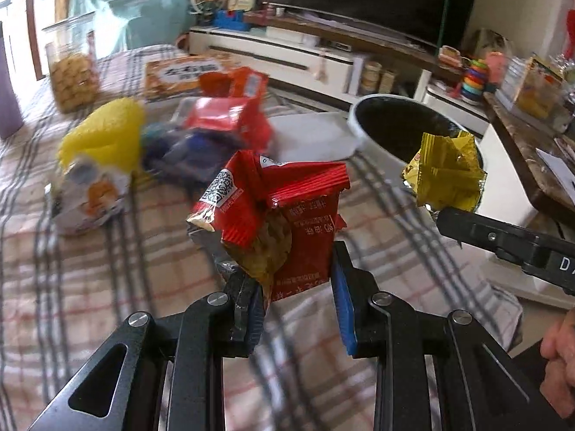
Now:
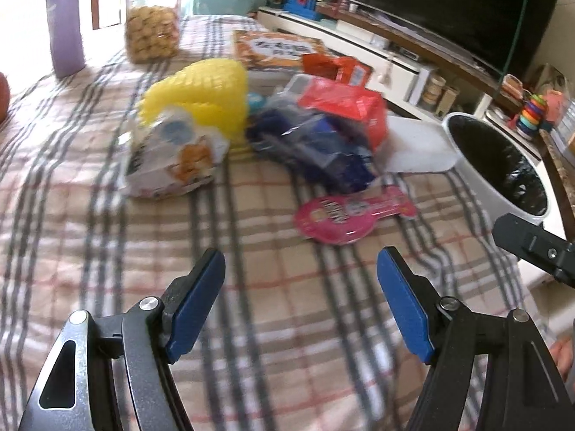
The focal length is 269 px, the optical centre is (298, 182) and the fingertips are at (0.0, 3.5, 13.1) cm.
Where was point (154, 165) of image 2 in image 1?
[71, 206]
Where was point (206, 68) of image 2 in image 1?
[102, 112]
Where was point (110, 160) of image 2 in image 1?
[46, 207]
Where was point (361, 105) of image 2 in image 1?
[234, 115]
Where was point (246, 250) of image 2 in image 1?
[151, 265]
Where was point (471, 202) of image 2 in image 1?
[379, 182]
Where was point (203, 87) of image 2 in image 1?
[99, 130]
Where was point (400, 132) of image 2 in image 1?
[289, 130]
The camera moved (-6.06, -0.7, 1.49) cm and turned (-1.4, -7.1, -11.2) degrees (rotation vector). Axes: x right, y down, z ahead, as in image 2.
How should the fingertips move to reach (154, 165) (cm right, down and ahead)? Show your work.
Match in image 1: (71, 206)
Lens distortion: too large to triangulate
Estimated depth: about 15.3 cm
Right of the camera: about -9.1 cm
Down from the camera: about -1.1 cm
Offset = (right, down, depth) - fingertips = (-9.1, -1.1, 15.3) - (0.0, 3.5, 13.1) = (-9.1, -4.6, 2.2) cm
Would closing now pinch that exact spot? no
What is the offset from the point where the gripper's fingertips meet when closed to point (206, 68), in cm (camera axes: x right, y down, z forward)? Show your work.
Match in image 1: (102, 112)
Lens distortion: too large to triangulate
Estimated depth: about 18.9 cm
Right of the camera: about -7.2 cm
Down from the camera: about -8.9 cm
Offset = (right, down, depth) - fingertips = (-7.2, -8.9, 18.9) - (0.0, 3.5, 13.1) = (-7.2, -12.4, 5.8) cm
Would closing now pinch that exact spot? no
